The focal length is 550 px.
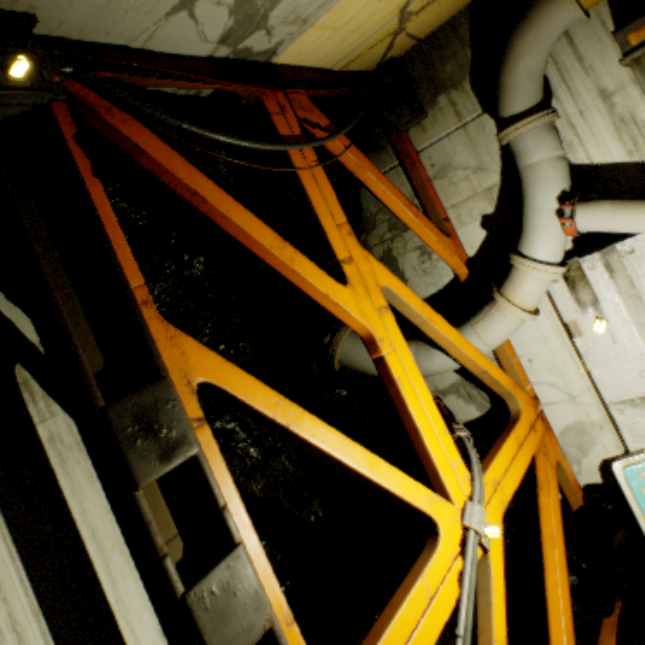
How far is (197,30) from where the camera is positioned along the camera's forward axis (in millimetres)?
4057

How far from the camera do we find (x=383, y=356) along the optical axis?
502cm

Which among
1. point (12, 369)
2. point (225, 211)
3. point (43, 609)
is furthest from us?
point (225, 211)

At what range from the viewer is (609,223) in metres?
5.38

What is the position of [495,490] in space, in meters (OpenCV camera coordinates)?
(1.68, 1.58, 5.64)

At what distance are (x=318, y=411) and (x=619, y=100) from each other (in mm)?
4731

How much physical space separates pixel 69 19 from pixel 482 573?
215 inches

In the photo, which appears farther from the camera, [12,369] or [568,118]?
[568,118]

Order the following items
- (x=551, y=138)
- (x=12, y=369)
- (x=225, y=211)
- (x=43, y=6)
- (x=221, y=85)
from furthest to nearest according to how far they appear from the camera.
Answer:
1. (x=551, y=138)
2. (x=221, y=85)
3. (x=225, y=211)
4. (x=12, y=369)
5. (x=43, y=6)

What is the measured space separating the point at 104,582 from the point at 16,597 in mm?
956

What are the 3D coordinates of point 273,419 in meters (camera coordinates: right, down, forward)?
(-0.34, 0.63, 3.89)

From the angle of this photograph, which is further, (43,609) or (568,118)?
(568,118)

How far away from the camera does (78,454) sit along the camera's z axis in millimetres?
3972

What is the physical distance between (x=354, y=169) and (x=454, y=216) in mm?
1700

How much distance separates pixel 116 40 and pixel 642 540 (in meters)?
7.42

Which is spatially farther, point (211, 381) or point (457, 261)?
point (457, 261)

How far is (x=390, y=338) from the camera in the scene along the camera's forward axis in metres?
5.17

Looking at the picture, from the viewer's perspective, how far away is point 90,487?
3958 millimetres

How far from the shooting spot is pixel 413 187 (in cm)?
706

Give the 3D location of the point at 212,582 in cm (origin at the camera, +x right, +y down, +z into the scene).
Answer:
(-59, 135, 317)

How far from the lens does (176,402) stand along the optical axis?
3.30m

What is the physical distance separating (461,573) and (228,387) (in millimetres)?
2647

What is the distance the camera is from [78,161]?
3331 mm
